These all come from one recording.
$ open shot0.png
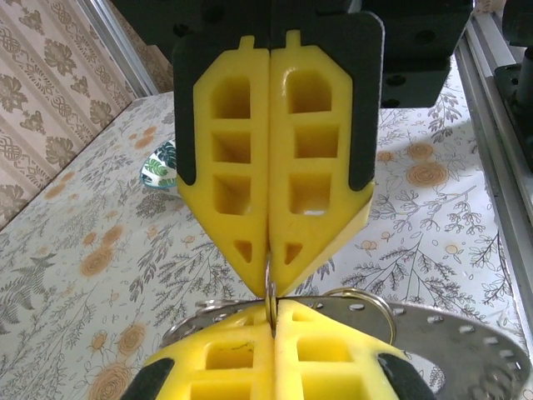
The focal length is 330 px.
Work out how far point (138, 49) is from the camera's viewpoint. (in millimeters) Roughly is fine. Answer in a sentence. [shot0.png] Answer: The depth of point (138, 49) is 788 millimetres.
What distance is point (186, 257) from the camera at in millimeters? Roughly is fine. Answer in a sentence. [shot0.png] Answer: Point (186, 257) lies at roughly 360 millimetres from the camera.
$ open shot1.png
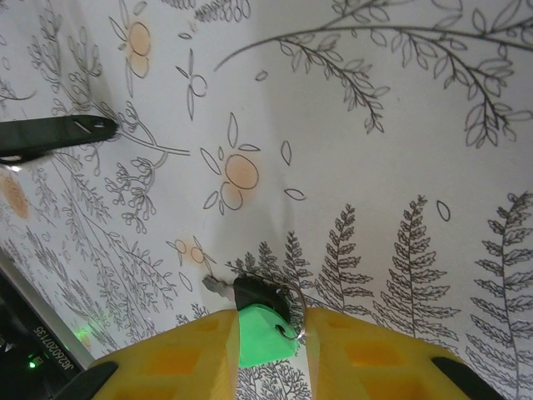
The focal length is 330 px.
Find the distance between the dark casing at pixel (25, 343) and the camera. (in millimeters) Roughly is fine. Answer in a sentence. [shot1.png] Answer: From the lens, the dark casing at pixel (25, 343) is about 245 millimetres away.
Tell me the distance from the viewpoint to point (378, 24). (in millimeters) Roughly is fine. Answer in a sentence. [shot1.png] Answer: From where the picture was taken, point (378, 24) is about 71 millimetres away.
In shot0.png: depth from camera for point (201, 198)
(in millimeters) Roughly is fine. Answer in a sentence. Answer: From the lens, point (201, 198) is about 84 millimetres away.
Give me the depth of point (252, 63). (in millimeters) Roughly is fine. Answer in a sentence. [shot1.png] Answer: Point (252, 63) has a depth from the camera of 90 millimetres.
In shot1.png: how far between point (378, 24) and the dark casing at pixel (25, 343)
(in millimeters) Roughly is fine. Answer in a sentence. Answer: The distance of point (378, 24) from the dark casing at pixel (25, 343) is about 310 millimetres.
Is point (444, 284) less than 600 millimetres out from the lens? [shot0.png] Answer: Yes.
